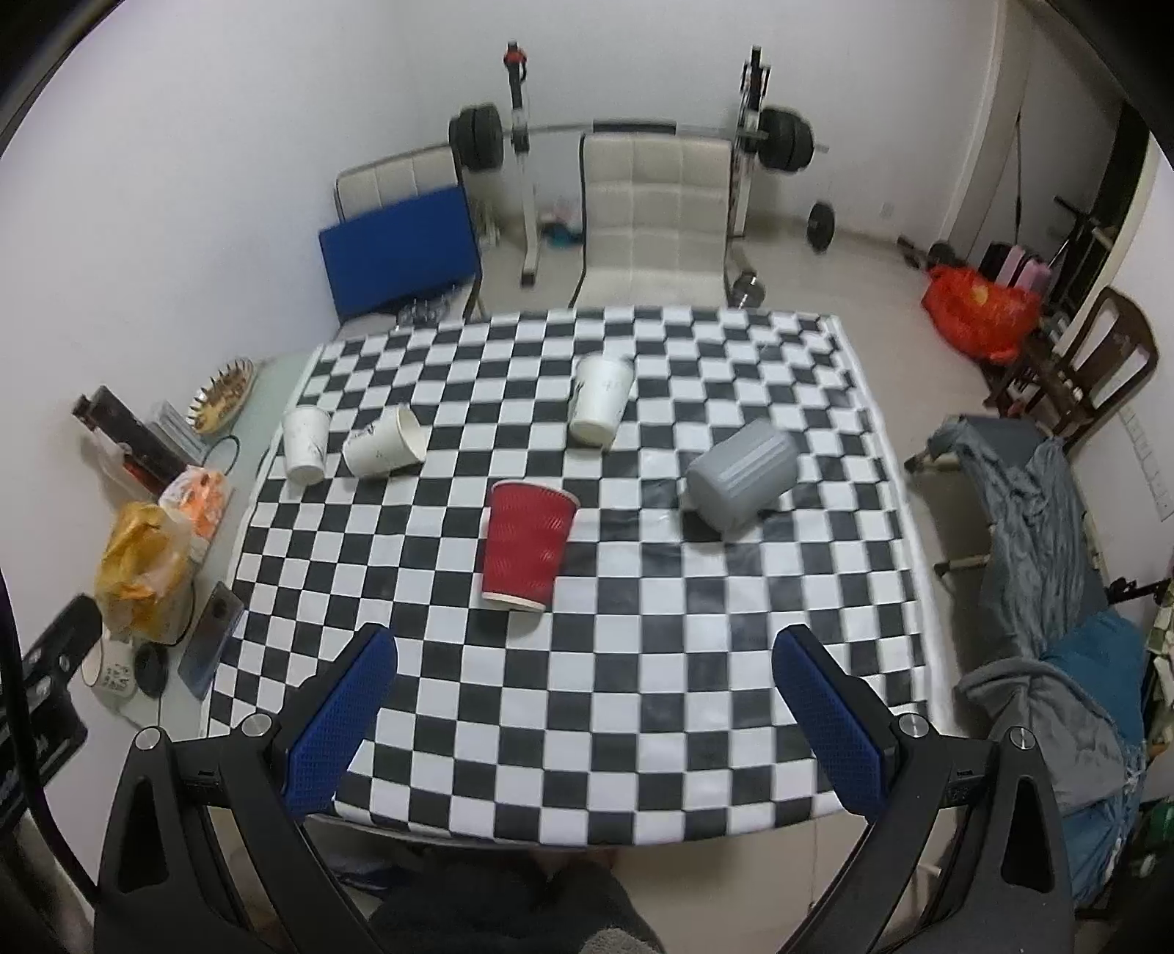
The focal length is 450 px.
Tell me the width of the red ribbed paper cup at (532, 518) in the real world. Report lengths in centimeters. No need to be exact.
7 centimeters
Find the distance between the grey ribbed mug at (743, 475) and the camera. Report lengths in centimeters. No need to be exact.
44 centimeters
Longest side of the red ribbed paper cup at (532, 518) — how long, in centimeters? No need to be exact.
12 centimeters
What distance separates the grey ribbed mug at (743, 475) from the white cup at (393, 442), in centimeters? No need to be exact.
39 centimeters
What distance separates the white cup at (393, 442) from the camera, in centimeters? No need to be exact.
50 centimeters
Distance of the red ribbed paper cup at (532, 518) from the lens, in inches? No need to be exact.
17 inches
